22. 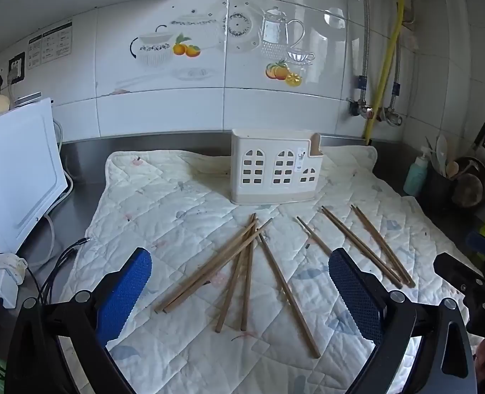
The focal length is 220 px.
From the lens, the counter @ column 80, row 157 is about 47.4 cm away.
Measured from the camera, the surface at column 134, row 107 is 45.9 cm away.
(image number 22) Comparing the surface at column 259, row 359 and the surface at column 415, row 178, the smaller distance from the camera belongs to the surface at column 259, row 359.
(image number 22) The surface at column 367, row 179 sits 60.2 cm from the camera.
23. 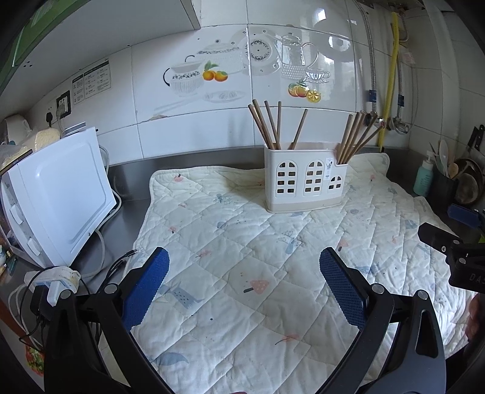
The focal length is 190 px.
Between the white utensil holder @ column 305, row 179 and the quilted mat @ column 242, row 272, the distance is 22.8 cm.
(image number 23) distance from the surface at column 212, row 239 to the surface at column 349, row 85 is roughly 57.6 cm
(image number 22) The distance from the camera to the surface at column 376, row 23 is 41.7 cm.
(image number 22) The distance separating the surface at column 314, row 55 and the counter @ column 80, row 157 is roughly 68.6 cm.
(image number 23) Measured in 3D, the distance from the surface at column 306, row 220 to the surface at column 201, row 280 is 24.4 cm.
